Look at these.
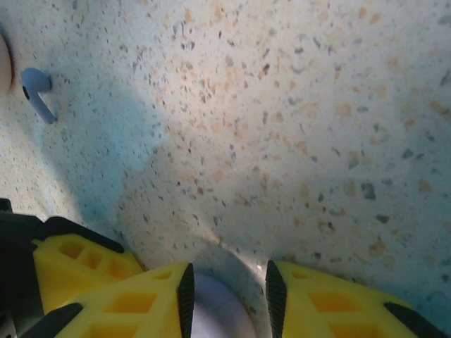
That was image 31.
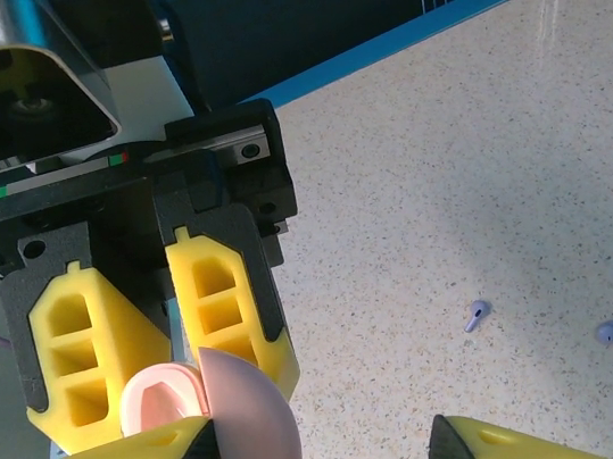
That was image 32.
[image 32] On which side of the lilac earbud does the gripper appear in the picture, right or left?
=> left
